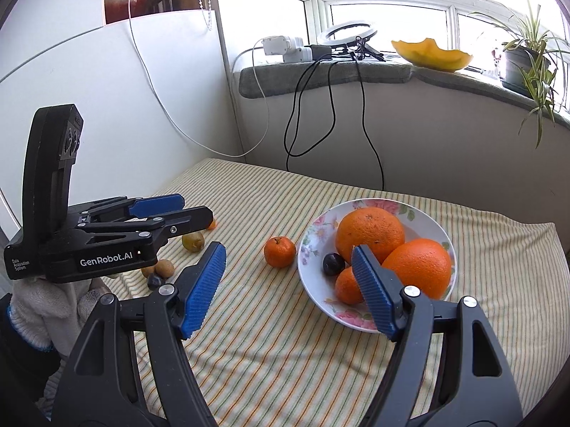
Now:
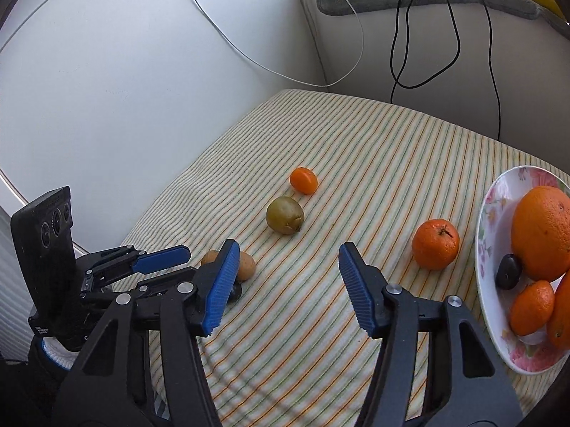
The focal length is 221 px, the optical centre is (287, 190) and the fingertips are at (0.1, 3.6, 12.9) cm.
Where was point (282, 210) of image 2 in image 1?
[191, 236]
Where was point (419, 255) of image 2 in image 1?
[268, 258]
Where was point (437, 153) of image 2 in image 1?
[299, 200]
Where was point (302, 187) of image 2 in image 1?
[206, 225]
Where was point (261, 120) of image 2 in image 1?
[185, 180]
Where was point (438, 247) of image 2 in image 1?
[274, 250]
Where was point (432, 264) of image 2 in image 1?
[277, 262]
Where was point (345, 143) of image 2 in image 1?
[238, 198]
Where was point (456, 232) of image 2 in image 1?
[291, 242]
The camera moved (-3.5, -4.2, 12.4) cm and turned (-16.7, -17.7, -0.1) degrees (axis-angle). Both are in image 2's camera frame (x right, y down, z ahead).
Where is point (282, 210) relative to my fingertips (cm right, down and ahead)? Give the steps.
Match in image 1: (191, 236)
Lens distortion: too large to triangulate
Depth: about 18.4 cm
Right of the camera = (x - centre x) * depth / focal length = (282 - 287) * 18.4 / 221 = -0.4 cm
Down from the camera = (y - centre y) * depth / focal length = (210 - 190) * 18.4 / 221 = 1.7 cm
From the fingertips = (right, down, depth) - fingertips = (-0.4, 1.7, 18.4) - (0.1, 3.6, 12.9) = (-0.5, -1.9, 5.5) cm
Between the fingers? no
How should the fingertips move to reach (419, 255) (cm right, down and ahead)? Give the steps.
Match in image 1: (268, 258)
Lens distortion: too large to triangulate
Depth: about 12.3 cm
Right of the camera: about 8.8 cm
Down from the camera: about 4.4 cm
From the fingertips = (right, down, depth) - fingertips = (8.8, 4.4, 12.3) - (0.1, 3.6, 12.9) = (8.7, 0.8, -0.6) cm
Between the fingers? no
